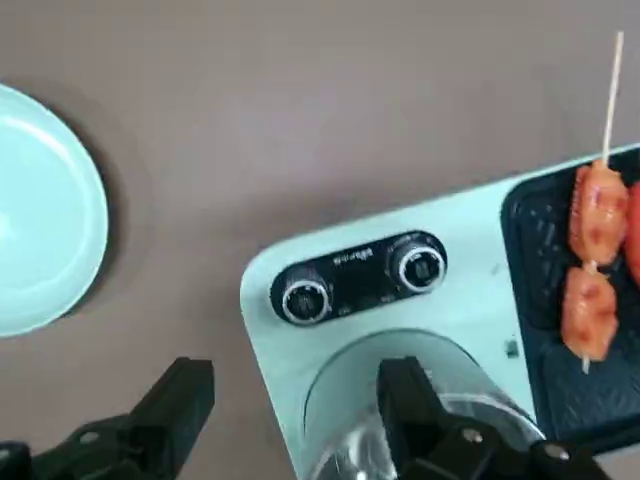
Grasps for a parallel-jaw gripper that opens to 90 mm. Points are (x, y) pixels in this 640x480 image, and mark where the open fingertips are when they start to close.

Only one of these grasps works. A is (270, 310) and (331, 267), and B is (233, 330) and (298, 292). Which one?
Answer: A

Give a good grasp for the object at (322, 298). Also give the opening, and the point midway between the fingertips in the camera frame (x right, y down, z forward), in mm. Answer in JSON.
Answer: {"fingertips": [[269, 297], [342, 293]], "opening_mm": 54, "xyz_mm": [-13, 38, 285]}

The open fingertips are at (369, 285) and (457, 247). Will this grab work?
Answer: Yes

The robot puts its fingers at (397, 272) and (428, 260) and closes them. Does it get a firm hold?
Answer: No

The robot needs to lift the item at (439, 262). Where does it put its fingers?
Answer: [[365, 264], [461, 261]]

